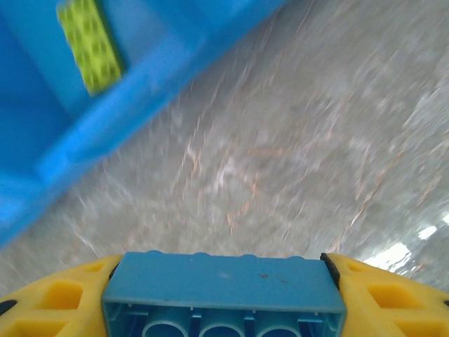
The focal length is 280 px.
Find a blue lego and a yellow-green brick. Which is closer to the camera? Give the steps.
Blue lego: pixel (159, 295), depth ≈ 6.5 cm
Yellow-green brick: pixel (97, 60), depth ≈ 19.6 cm
Comparison: 6.5 < 19.6
Closer: blue lego
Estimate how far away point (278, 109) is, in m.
0.179
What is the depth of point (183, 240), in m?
0.217
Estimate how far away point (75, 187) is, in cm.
24.0
